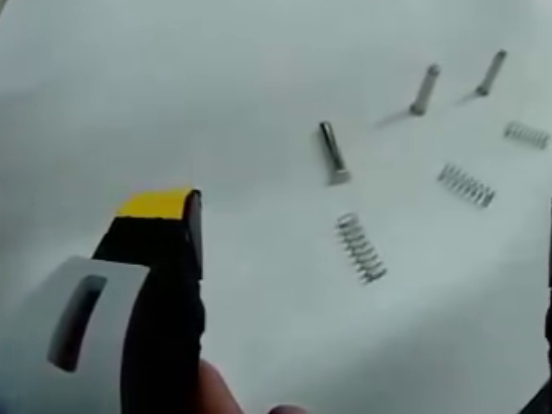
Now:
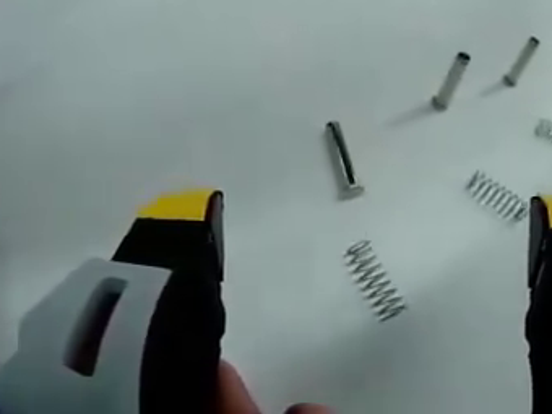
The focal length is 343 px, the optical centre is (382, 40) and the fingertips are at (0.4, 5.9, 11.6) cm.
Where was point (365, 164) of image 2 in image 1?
[353, 157]
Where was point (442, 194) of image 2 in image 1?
[418, 183]
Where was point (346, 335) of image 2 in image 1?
[335, 298]
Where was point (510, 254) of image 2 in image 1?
[481, 233]
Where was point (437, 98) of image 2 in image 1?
[415, 105]
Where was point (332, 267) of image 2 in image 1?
[322, 239]
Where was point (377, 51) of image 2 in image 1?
[364, 66]
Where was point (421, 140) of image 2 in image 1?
[401, 140]
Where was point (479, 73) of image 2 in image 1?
[455, 85]
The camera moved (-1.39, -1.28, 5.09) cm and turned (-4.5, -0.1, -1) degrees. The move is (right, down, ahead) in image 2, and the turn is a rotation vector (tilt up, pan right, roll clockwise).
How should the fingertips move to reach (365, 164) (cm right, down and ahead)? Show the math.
Match in image 1: (353, 157)
Lens distortion: small
Without the rotation = (353, 157) rotated by (4.5, 0.1, 1) degrees = (353, 127)
Shift in y = 127 - 164 = -37 px
Pixels from centre = 127 - 40 = 87 px
Depth = (focal length × move down - pixels from centre × move ahead) / shift = (343 × (-1.28) - 87 × 5.09) / (-37) = (-439.04 - 442.83) / (-37) = -881.87 / (-37) = 23.8 cm
Right of the camera ≈ -1.2 cm
Down from the camera ≈ 9.0 cm
From the fingertips = (right, down, depth) - fingertips = (-1.2, 9.0, 23.8) - (0.4, 5.9, 11.6) = (-1.6, 3.1, 12.2) cm
Between the fingers? no
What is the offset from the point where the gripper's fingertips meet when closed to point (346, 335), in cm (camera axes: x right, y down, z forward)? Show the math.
Match in image 1: (335, 298)
Lens distortion: too large to triangulate
Estimated depth ≈ 14.0 cm
Right of the camera ≈ -2.0 cm
Down from the camera ≈ 16.6 cm
From the fingertips = (right, down, depth) - fingertips = (-2.0, 16.6, 14.0) - (0.4, 5.9, 11.6) = (-2.4, 10.7, 2.4) cm
Between the fingers? no
